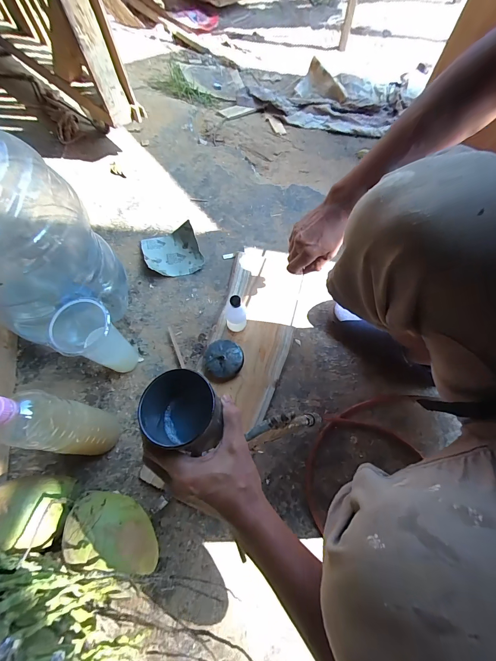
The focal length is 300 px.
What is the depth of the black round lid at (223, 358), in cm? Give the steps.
Edges: (222, 339), (222, 382)
Actual span ~ 8.7 cm
Span in pixels = 382 - 339 = 43 px
Depth = focal length * actual span / span in pixels = 300 * 8.7 / 43 = 60.7 cm
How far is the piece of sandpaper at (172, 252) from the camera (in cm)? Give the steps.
Edges: (145, 263), (197, 241)
Actual span ~ 13.4 cm
Span in pixels = sqrt((197 - 145)**2 + (263 - 241)**2) = 56 px
Depth = focal length * actual span / span in pixels = 300 * 13.4 / 56 = 71.8 cm
